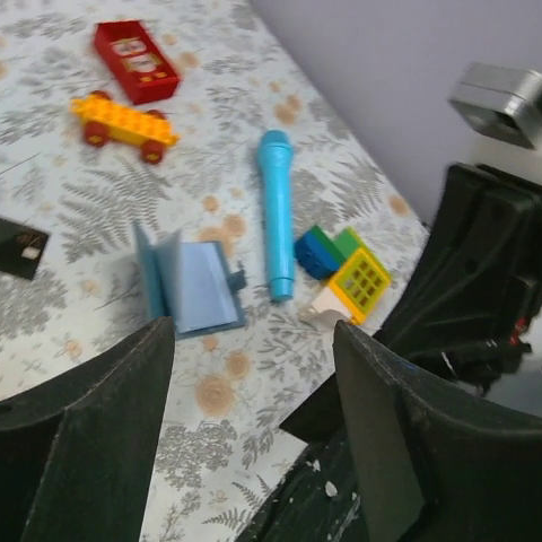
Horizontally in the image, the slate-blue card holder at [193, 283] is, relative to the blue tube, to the left.
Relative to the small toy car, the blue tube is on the right in the image.
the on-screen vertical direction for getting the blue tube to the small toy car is up
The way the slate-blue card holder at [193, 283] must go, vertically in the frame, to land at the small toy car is up.
